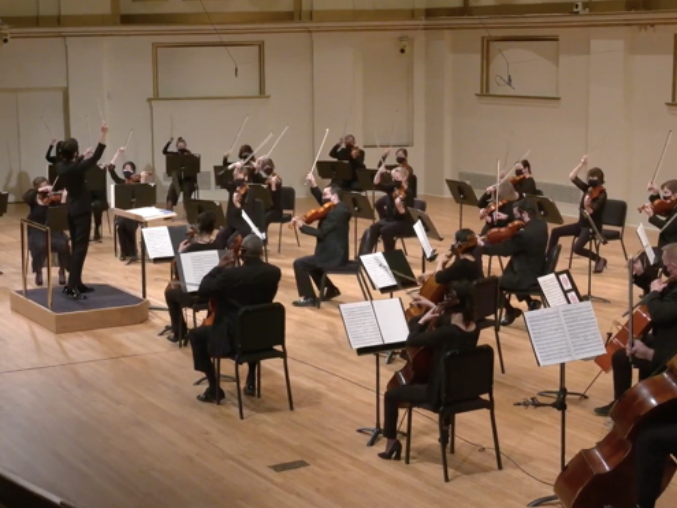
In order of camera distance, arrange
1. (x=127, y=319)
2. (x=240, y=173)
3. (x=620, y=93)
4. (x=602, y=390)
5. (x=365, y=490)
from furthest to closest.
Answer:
(x=620, y=93), (x=240, y=173), (x=127, y=319), (x=602, y=390), (x=365, y=490)

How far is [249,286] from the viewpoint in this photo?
26.7 feet

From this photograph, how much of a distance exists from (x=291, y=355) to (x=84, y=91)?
32.2 ft

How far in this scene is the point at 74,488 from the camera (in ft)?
22.7

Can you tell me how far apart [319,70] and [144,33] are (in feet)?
9.35

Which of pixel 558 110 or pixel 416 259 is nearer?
pixel 416 259

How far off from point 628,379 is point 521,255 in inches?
94.2

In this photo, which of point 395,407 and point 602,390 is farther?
point 602,390

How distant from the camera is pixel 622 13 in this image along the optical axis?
1579cm

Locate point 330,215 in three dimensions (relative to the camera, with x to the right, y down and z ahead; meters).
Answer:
(-0.08, -0.36, 11.17)

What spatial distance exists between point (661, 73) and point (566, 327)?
9906 millimetres

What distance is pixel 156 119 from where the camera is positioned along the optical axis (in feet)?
61.2

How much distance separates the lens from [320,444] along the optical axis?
25.1 ft

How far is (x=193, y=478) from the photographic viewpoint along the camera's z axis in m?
7.10

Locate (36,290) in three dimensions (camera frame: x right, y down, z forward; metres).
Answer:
(-2.95, 0.36, 11.44)

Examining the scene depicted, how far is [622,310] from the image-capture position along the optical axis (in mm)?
11254

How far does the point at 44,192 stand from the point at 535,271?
191 inches

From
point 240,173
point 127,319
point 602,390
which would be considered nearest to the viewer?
point 602,390

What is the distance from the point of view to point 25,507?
3.92m

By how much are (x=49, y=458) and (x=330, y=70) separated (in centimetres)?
1246

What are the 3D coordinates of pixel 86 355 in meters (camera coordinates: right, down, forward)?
(-2.08, 0.84, 9.72)

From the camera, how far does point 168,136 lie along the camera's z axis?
61.5ft

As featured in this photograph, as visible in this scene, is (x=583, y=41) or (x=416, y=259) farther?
(x=583, y=41)
